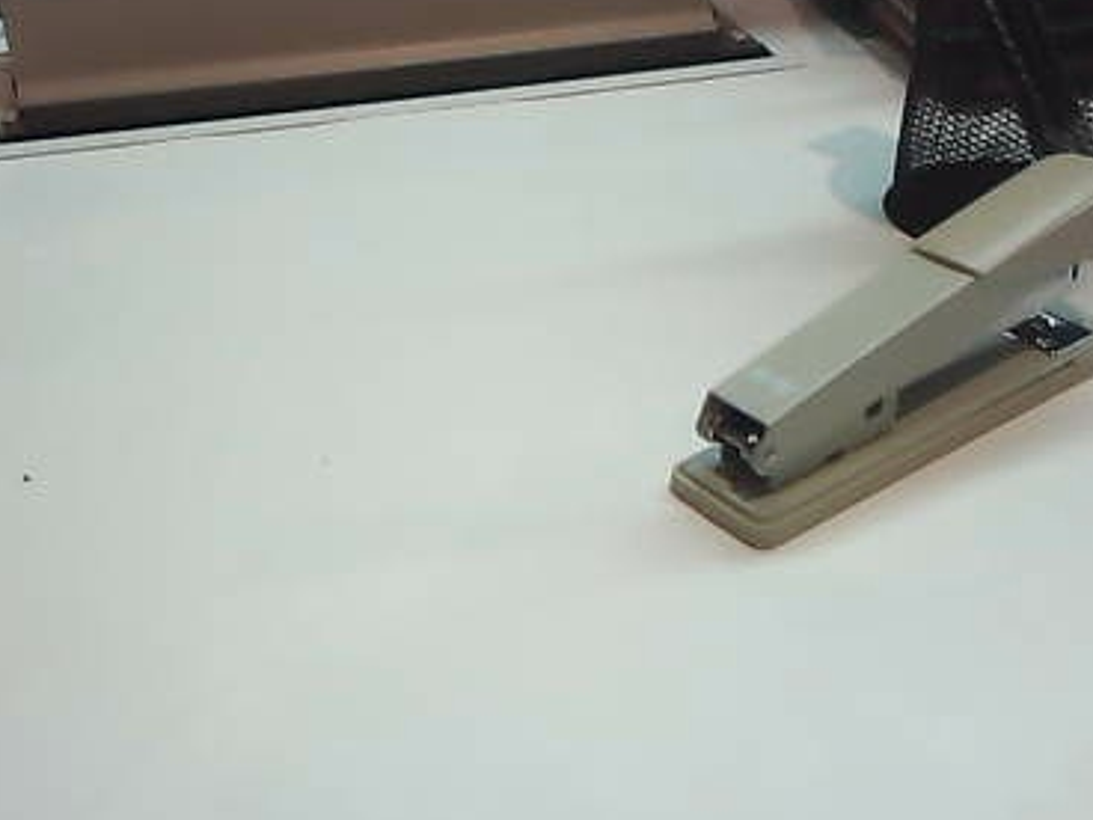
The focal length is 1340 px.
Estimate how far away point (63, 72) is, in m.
0.70
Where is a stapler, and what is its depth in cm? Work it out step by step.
Location: (957, 340)
Edges: (864, 283), (966, 440)
Size in the image = sqrt((966 - 864)**2 + (440 - 283)**2) = 187 px
Actual size ~ 5.3 cm
Depth = focal length * actual size / size in the image = 1340 * 5.3 / 187 = 38.0 cm
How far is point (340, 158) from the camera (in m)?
0.59
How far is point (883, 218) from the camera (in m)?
0.51
